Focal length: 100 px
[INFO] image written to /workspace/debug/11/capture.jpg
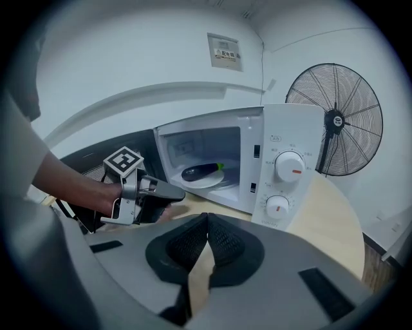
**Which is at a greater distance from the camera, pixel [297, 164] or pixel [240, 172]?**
pixel [240, 172]

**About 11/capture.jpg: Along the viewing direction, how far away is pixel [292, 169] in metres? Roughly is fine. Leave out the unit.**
0.10

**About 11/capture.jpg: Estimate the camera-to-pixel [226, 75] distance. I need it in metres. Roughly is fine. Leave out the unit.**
0.90

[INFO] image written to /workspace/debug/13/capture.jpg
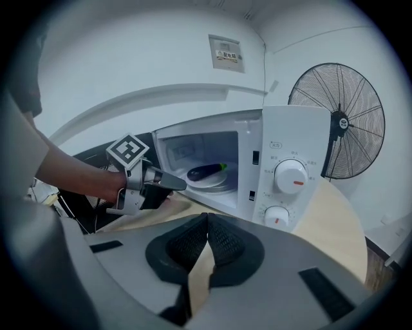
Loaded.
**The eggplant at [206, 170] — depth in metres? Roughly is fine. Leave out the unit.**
0.35

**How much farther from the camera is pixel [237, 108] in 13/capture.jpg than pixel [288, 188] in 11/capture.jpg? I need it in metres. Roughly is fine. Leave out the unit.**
1.01

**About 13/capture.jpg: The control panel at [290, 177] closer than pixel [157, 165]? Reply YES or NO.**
YES

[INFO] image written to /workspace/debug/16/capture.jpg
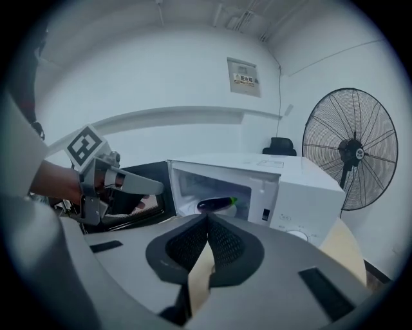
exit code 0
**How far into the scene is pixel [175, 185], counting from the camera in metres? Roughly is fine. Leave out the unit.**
0.36

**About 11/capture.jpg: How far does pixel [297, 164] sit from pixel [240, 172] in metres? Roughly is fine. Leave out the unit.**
0.11

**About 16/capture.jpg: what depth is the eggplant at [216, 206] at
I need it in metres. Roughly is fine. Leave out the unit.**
0.33

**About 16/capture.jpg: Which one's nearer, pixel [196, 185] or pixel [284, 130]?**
pixel [196, 185]

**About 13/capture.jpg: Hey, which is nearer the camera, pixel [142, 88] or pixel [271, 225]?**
pixel [271, 225]

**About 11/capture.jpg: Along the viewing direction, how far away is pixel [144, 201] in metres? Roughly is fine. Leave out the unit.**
0.18

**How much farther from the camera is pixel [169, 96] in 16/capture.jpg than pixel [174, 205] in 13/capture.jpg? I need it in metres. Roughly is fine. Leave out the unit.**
0.54

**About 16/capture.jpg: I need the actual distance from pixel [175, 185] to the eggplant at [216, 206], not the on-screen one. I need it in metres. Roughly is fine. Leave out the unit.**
0.17

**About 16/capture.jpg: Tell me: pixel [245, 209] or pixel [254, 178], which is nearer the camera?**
pixel [254, 178]

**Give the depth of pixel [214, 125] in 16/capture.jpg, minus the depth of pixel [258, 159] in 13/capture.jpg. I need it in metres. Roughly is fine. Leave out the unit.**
0.99

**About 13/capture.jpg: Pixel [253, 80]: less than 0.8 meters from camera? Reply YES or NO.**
NO

